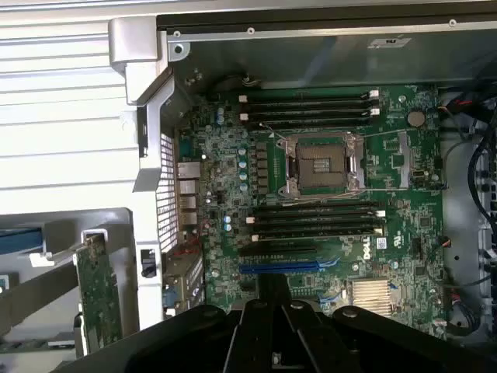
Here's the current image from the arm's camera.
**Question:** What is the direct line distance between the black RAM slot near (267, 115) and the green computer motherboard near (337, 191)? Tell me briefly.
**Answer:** Roughly 11.9 centimeters.

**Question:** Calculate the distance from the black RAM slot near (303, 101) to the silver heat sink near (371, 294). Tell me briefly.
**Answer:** They're about 23.7 centimeters apart.

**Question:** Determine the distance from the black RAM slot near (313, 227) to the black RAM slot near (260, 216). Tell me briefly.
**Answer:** Best guess: 6.3 centimeters.

